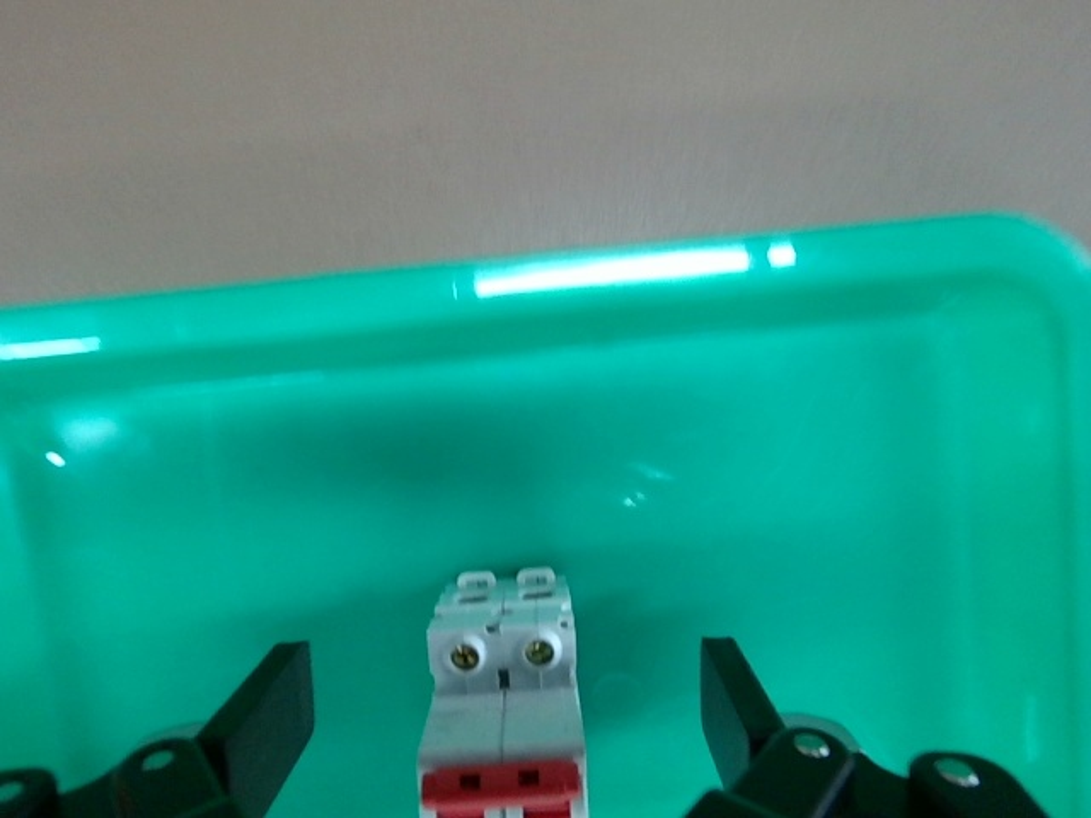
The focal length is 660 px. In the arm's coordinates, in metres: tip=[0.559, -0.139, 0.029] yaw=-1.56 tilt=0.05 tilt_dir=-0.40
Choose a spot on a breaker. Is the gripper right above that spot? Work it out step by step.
Breaker: at (502, 754)
Spot straight below the gripper: (506, 651)
Error right in the picture ≈ 0.000 m
Error up in the picture ≈ -0.006 m
Picture right, in the arm's axes = (cos(yaw), sin(yaw)) = (cos(-1.56), sin(-1.56)) = (0.011, -1.000)
Picture up, in the arm's axes = (-sin(yaw), cos(yaw)) = (1.000, 0.011)
Move = error right × picture right + error up × picture up = 0.000 × (0.011, -1.000) + (-0.006) × (1.000, 0.011) = (-0.006, 0.000) m
Goal = tip + move = (0.559, -0.139) + (-0.006, 0.000) = (0.553, -0.139) m
Length of the move = √((-0.006)² + 0.000²) = 0.006 m
Lined up (within 0.02 m)? 0.006 < 0.02, so yes
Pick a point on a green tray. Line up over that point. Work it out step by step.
Green tray: at (802, 443)
Spot straight below the gripper: (506, 651)
Error right in the picture ≈ 0.089 m
Error up in the picture ≈ 0.047 m
Picture right, in the arm's axes = (cos(yaw), sin(yaw)) = (cos(-1.56), sin(-1.56)) = (0.011, -1.000)
Picture up, in the arm's axes = (-sin(yaw), cos(yaw)) = (1.000, 0.011)
Move = error right × picture right + error up × picture up = 0.089 × (0.011, -1.000) + 0.047 × (1.000, 0.011) = (0.048, -0.088) m
Goal = tip + move = (0.559, -0.139) + (0.048, -0.088) = (0.607, -0.227) m
Length of the move = √(0.048² + (-0.088)²) = 0.100 m
Lined up before the move (within 0.02 m)? 0.100 ≥ 0.02, so no
